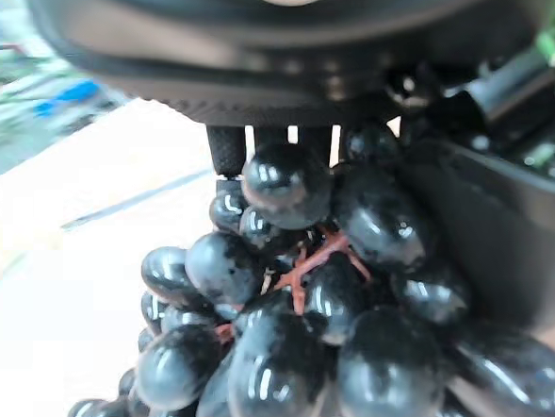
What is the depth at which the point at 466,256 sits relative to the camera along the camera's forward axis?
0.07m

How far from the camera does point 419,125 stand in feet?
0.24

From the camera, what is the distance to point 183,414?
74mm

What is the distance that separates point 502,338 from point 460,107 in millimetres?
53

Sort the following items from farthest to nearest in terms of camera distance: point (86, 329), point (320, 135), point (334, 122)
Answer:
point (86, 329), point (320, 135), point (334, 122)

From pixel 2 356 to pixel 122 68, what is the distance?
20.5 centimetres

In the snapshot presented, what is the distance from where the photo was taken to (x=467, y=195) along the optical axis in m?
0.07

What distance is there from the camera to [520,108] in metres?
0.06

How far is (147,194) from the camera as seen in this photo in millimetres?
278

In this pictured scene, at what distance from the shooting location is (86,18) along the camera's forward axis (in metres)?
0.05

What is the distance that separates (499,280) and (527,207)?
19 mm

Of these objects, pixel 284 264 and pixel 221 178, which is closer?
pixel 284 264

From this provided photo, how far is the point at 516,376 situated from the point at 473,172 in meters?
0.04

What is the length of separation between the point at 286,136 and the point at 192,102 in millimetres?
41

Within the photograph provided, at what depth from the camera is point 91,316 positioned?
17.2 centimetres

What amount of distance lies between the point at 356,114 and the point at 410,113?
1.3 centimetres

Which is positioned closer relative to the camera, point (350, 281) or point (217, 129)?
point (350, 281)

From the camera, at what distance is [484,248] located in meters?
0.07

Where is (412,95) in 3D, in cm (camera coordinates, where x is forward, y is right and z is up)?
(6.0, 2.8, 2.4)

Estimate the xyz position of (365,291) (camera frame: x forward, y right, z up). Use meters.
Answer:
(0.077, 0.024, -0.023)

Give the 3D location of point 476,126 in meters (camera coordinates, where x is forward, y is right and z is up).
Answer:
(0.065, 0.046, 0.019)

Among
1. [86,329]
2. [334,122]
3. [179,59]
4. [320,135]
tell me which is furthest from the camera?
[86,329]

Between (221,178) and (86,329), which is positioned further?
(86,329)
